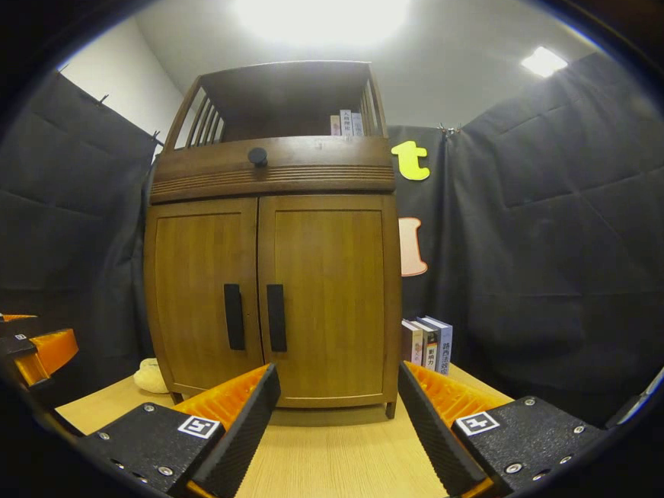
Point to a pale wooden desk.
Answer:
(336, 464)

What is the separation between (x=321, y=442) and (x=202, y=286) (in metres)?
0.515

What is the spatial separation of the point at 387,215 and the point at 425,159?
1037mm

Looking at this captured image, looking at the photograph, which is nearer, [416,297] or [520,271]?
[520,271]

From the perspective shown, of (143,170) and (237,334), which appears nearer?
(237,334)

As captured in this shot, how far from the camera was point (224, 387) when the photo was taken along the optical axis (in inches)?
4.10

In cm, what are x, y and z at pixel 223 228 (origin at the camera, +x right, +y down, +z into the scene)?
(-22.1, -4.9, 46.2)

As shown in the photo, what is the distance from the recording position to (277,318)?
16.94 inches

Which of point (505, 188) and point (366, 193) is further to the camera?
point (505, 188)

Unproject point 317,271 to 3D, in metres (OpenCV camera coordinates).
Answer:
(-0.027, 0.049, 0.468)

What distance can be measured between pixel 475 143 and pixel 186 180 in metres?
1.246

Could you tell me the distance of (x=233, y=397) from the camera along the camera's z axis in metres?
0.098

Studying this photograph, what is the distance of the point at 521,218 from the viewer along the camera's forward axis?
71.7cm

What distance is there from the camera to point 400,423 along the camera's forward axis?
482mm

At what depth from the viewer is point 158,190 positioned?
44.7 cm

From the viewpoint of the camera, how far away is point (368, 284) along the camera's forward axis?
470 millimetres

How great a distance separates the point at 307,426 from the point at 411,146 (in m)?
1.554

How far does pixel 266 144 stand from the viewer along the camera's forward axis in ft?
1.586
